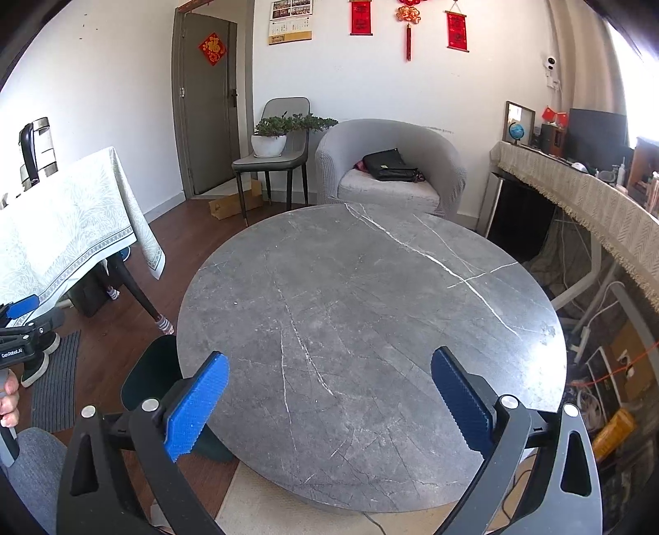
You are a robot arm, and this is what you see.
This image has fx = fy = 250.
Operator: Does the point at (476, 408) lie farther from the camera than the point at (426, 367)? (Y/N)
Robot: N
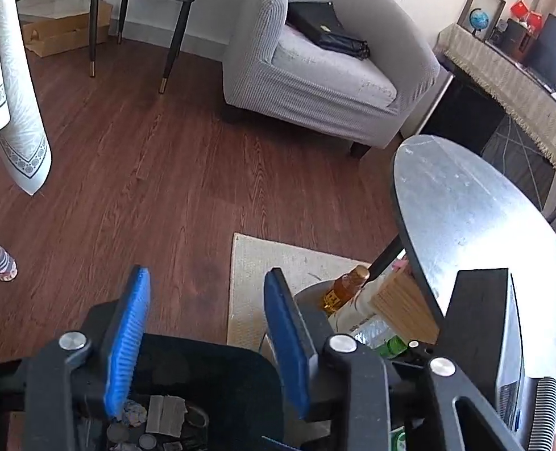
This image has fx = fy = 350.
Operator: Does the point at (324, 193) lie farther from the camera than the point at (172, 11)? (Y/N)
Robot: N
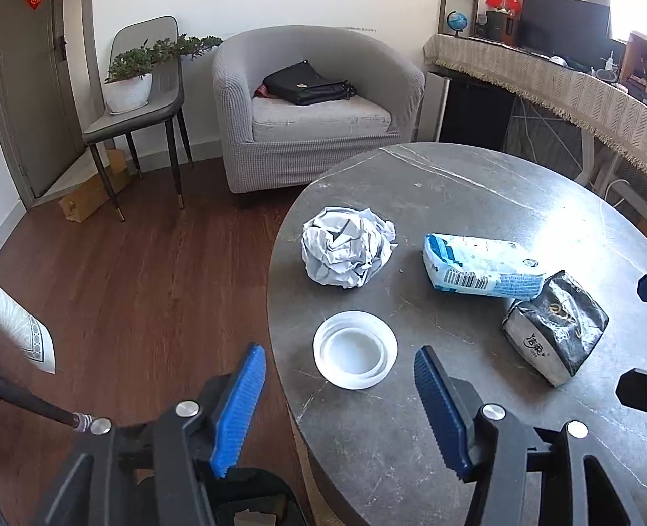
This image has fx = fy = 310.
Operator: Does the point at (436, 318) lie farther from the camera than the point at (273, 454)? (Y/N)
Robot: N
